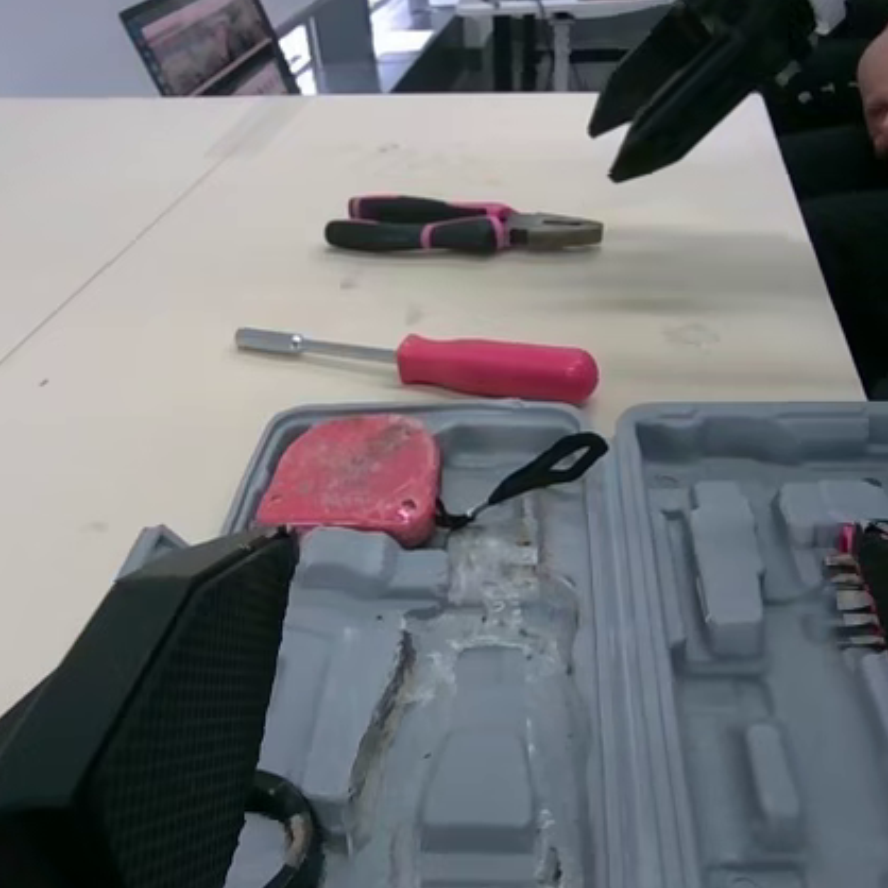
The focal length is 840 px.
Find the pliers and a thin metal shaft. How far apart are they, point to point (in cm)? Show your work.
Pliers: at (385, 224), depth: about 47.6 cm
Thin metal shaft: at (287, 343), depth: about 39.1 cm
Offset across the image: about 8.8 cm
Depth offset = 47.6 - 39.1 = 8.5 cm
Total distance = sqrt(offset across the image^2 + depth offset^2) = sqrt(8.8^2 + 8.5^2) = 12.2 cm
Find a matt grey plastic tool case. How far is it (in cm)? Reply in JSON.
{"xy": [566, 714], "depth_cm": 22.1}
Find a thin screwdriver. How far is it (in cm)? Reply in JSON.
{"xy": [462, 364], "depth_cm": 35.4}
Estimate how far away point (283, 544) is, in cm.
9.5
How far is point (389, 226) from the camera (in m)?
0.476
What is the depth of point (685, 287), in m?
0.432
